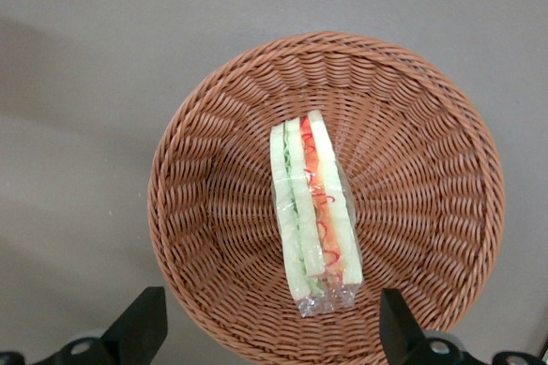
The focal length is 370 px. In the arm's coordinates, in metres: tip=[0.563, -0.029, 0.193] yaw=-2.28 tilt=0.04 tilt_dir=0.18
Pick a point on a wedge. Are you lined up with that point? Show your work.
Wedge: at (311, 220)
Spot straight below the gripper: (287, 238)
Error right in the picture ≈ 0.016 m
Error up in the picture ≈ 0.011 m
Picture right, in the arm's axes = (cos(yaw), sin(yaw)) = (cos(-2.28), sin(-2.28)) = (-0.651, -0.759)
Picture up, in the arm's axes = (-sin(yaw), cos(yaw)) = (0.759, -0.651)
Move = error right × picture right + error up × picture up = 0.016 × (-0.651, -0.759) + 0.011 × (0.759, -0.651) = (-0.002, -0.019) m
Target = tip + move = (0.563, -0.029) + (-0.002, -0.019) = (0.561, -0.048) m
Length of the move = √((-0.002)² + (-0.019)²) = 0.019 m
Lined up (within 0.02 m)? 0.019 < 0.02, so yes
